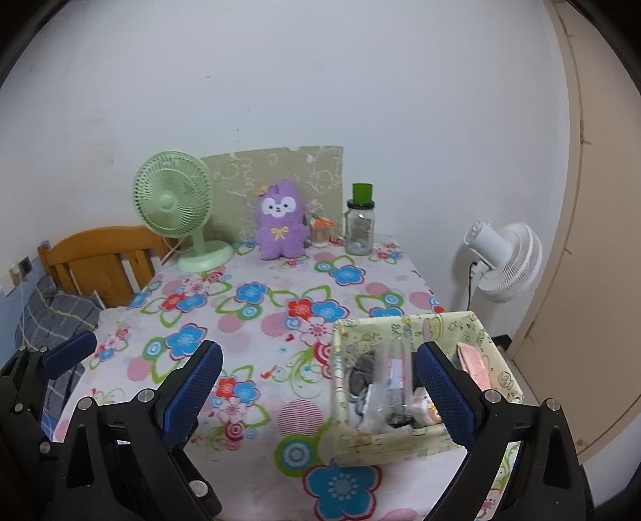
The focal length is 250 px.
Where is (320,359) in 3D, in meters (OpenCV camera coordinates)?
(0.003, 0.128, 0.358)

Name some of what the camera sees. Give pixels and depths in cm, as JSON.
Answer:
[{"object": "fabric storage bin", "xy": [401, 443], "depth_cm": 15.7}, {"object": "flowery worktop", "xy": [257, 321], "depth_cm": 43.5}]

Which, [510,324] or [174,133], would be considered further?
[510,324]

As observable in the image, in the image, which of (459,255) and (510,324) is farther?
(510,324)

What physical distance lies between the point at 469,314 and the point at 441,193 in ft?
1.851

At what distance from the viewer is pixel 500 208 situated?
72.8 centimetres

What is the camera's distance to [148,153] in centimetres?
57.8

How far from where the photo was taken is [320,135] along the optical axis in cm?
61.4

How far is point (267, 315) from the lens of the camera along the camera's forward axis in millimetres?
449

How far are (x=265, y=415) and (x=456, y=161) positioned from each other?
0.842 m

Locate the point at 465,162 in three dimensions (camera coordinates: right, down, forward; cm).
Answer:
(48.7, -37.3, 64.9)

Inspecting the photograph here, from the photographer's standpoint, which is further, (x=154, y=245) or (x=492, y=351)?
(x=154, y=245)

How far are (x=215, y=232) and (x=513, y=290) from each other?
0.942 m

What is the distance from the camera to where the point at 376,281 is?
53.8 centimetres

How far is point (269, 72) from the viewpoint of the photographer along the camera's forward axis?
1.652ft

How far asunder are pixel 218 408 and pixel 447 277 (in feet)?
2.907

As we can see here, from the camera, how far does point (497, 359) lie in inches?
8.54

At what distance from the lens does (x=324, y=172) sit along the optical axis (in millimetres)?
670
